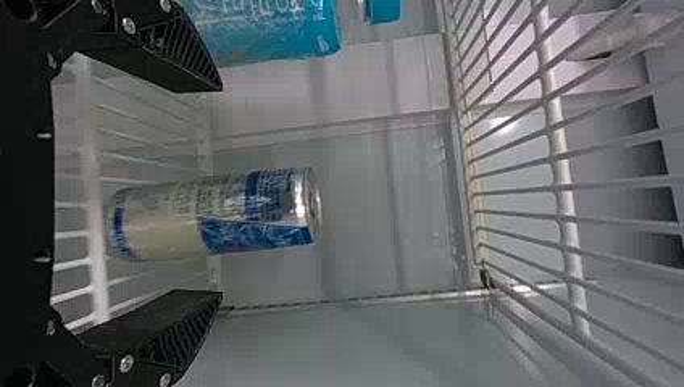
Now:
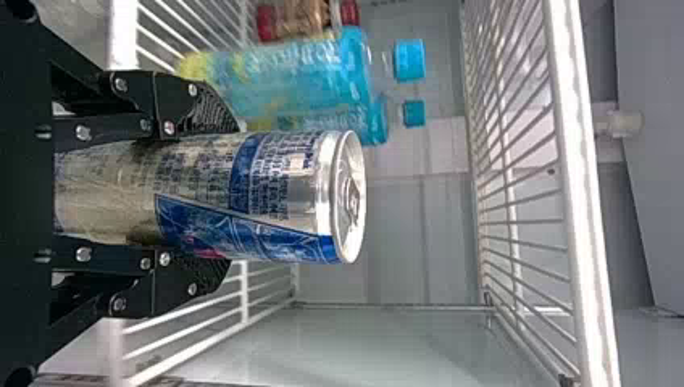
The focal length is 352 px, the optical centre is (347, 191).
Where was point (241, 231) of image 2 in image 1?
moved
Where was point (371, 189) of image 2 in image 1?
[319, 140]
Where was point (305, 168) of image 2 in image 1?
moved
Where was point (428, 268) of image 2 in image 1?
[401, 243]
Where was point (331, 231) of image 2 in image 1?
moved
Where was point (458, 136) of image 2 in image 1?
[434, 61]
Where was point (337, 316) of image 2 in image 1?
[280, 325]
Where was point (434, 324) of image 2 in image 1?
[426, 326]
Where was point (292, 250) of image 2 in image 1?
moved
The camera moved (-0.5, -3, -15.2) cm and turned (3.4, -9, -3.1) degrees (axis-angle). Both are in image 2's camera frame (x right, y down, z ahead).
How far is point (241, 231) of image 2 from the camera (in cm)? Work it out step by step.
In image 1: it moved, so can't triangulate
Depth by eye ≈ 12.6 cm
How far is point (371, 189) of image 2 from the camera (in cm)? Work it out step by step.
In image 1: (319, 140)
Lens distortion: small
Corrected for the turn = (319, 140) rotated by (-3.4, 9, 3.1) degrees = (377, 161)
Shift in y = 161 - 189 = -28 px
Pixels from centre = 161 - 191 = -30 px
Depth = (focal length * move down - pixels from centre * move ahead) / shift = (352 * (-3) - (-30) * (-15.2)) / (-28) = (-1056 - 456) / (-28) = -1512 / (-28) = 54.0 cm
